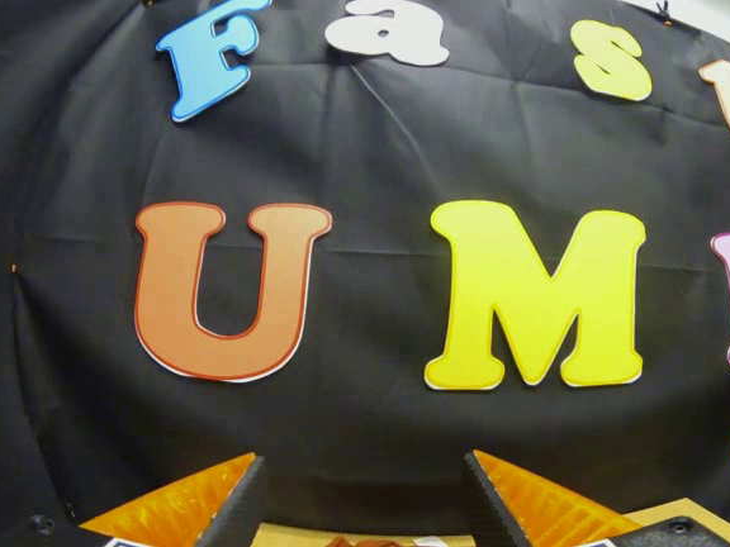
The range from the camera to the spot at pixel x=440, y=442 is 49.0 cm.
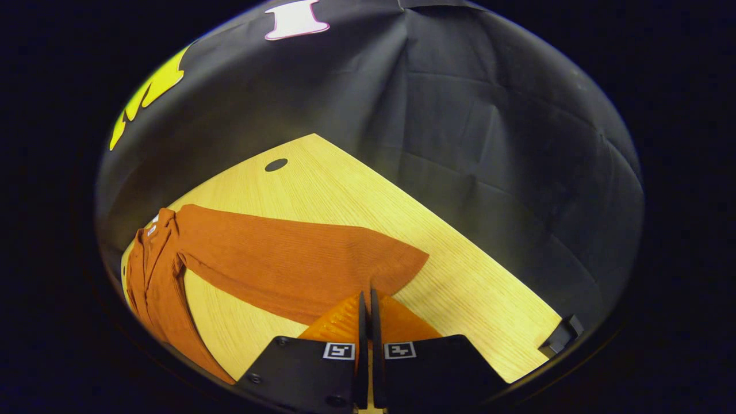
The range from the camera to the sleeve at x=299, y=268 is 16.8 cm.
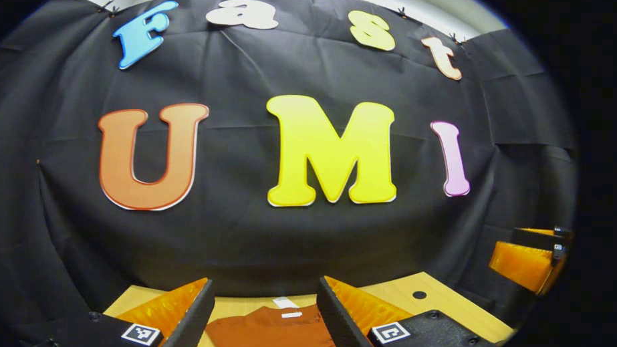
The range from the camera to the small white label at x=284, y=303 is 49.1 cm.
